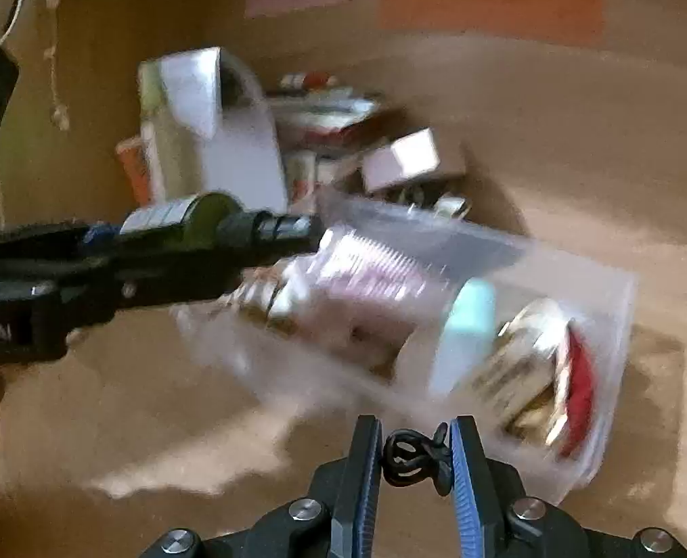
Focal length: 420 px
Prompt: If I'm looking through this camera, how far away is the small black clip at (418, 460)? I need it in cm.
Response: about 11.1 cm

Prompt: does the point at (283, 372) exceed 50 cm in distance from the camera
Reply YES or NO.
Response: NO

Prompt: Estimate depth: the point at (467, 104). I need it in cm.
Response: about 35.7 cm

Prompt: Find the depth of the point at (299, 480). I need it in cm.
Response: about 21.2 cm

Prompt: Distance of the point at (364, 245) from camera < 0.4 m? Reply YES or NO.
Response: YES

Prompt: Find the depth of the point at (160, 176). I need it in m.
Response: about 0.385 m

